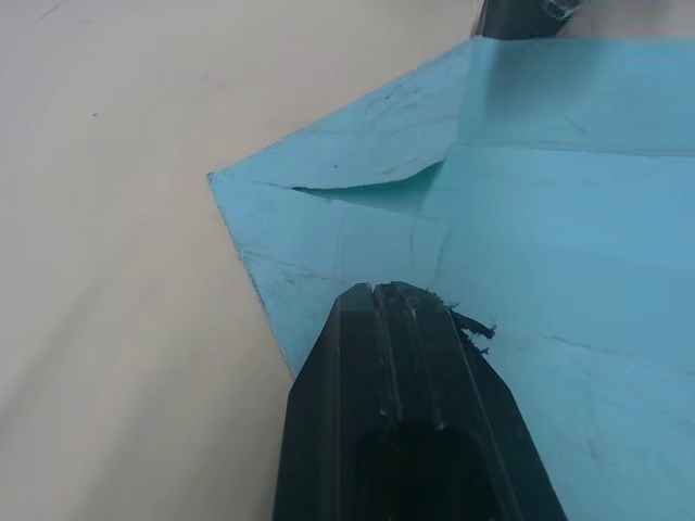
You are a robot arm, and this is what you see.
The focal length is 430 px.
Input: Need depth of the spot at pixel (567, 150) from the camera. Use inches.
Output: 4.5 inches from the camera.
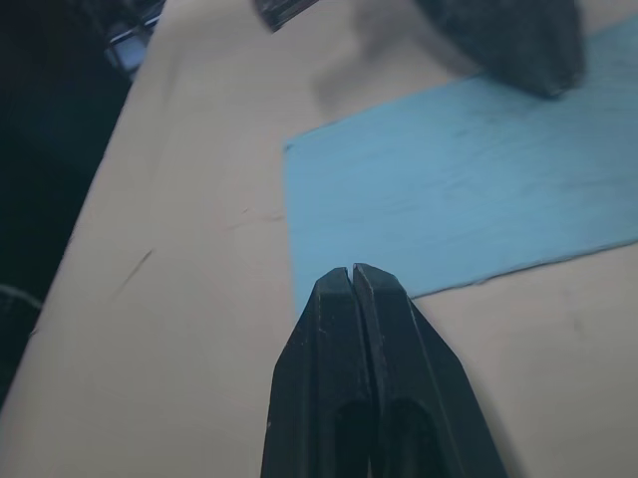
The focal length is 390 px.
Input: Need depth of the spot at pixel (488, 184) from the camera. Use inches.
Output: 4.2 inches from the camera.
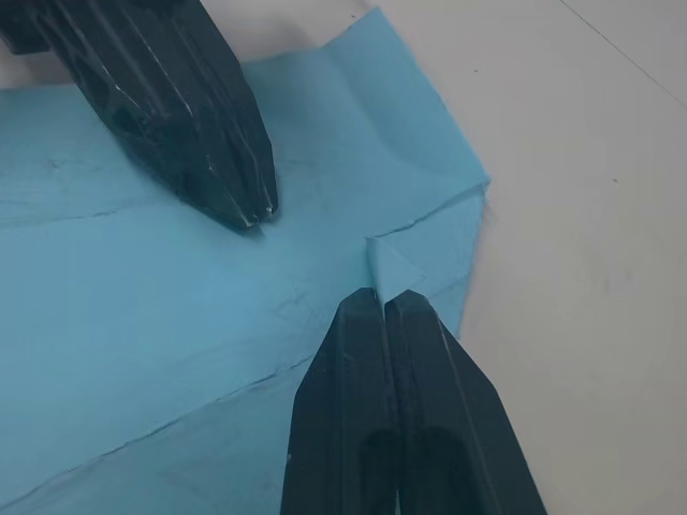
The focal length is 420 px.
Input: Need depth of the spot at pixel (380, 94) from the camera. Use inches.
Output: 5.5 inches from the camera.
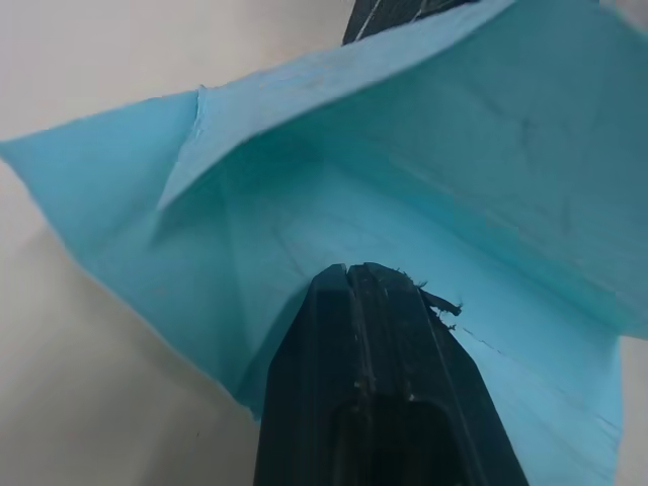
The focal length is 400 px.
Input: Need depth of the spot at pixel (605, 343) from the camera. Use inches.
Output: 4.7 inches from the camera.
